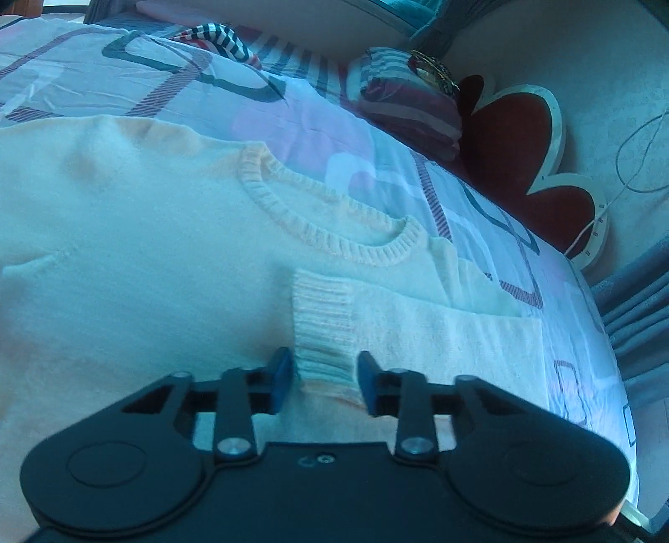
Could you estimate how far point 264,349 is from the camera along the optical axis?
15.6cm

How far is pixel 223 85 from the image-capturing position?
279 millimetres

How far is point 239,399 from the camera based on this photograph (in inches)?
3.17

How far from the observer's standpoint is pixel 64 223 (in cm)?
12.3

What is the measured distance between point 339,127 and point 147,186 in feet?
0.847

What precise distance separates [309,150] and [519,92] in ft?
4.786

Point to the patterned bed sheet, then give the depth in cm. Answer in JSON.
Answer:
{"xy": [293, 117], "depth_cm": 30.7}

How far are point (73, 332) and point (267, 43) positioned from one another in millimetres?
1665

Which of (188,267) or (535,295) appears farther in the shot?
(535,295)

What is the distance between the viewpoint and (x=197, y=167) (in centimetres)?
19.7

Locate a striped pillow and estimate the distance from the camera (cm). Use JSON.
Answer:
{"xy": [410, 112], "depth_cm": 110.1}

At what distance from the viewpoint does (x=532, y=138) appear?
39.25 inches

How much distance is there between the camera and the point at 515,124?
109.2 centimetres

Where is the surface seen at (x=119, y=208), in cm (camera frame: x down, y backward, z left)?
(-4.2, -14.3, 11.7)

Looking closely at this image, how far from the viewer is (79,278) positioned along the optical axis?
0.119 m

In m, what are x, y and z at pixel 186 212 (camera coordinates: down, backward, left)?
(-0.042, -0.166, 0.082)

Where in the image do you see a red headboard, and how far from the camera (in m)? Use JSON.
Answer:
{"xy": [514, 145], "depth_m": 1.089}

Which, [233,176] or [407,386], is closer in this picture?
[407,386]

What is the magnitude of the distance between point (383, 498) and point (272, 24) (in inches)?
76.64

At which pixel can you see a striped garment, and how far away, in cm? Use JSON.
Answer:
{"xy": [213, 37], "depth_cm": 59.7}

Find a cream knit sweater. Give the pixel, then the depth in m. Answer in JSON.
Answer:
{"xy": [167, 251], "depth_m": 0.152}

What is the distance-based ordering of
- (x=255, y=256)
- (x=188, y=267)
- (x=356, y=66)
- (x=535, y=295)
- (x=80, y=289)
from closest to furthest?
(x=80, y=289) < (x=188, y=267) < (x=255, y=256) < (x=535, y=295) < (x=356, y=66)
